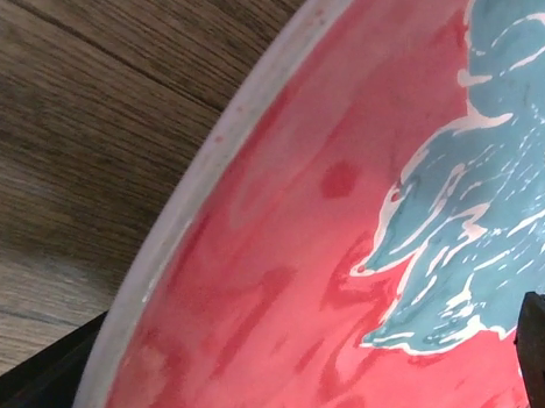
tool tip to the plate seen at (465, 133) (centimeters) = 5.2
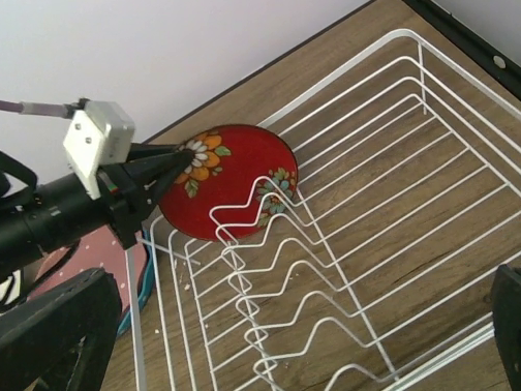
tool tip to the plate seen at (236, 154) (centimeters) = 36.5
